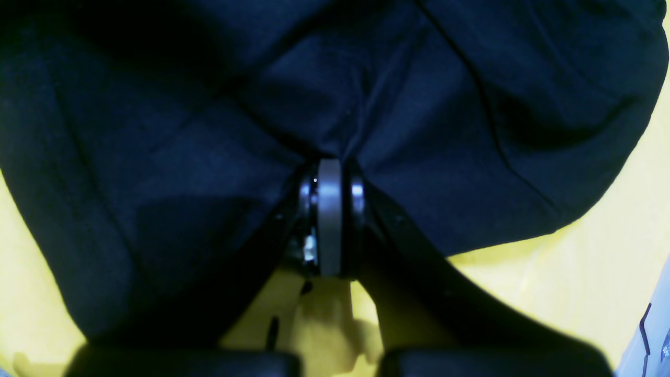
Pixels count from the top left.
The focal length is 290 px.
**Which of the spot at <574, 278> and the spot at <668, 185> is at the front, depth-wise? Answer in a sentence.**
It's the spot at <574, 278>.

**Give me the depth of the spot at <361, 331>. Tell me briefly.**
About 15 centimetres.

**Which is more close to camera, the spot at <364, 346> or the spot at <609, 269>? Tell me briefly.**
The spot at <364, 346>, it seems.

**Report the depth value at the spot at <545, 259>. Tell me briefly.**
20 centimetres.

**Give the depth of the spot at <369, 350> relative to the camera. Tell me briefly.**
Estimated at 15 centimetres.

